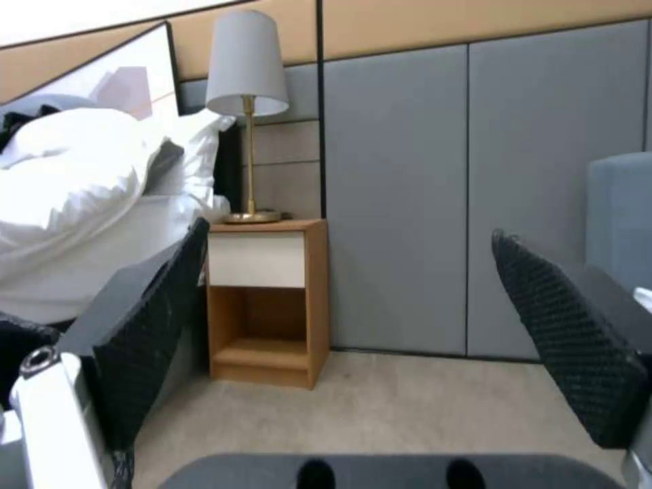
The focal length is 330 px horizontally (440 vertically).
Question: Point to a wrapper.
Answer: This photo doesn't show any wrapper.

